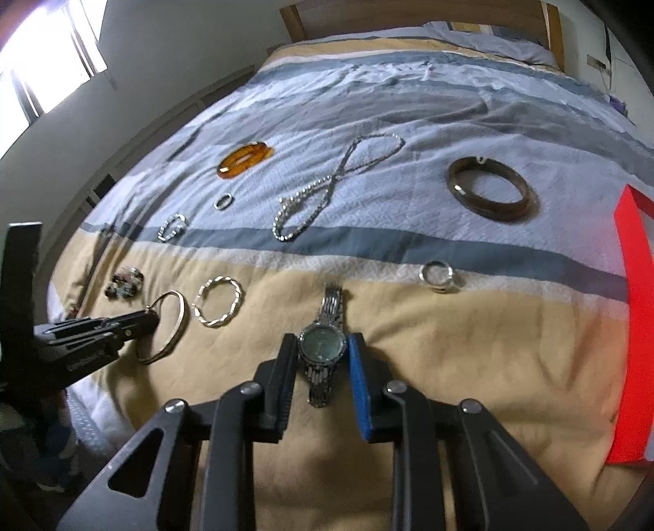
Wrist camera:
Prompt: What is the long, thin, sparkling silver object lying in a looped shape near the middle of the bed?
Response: A silver necklace

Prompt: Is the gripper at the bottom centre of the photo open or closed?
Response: It is open.

Prompt: How far away does the silver watch near <323, 345> sit from the point where this was shot? A rough figure will do. Reply in plain English.
Response: Around 12 centimetres.

Prompt: What's the depth to the surface at <130, 409>? A rough figure will do. Reply in plain English.
Response: Around 12 centimetres.

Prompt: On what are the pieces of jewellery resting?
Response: The pieces of jewellery are resting on a bed with a striped cover.

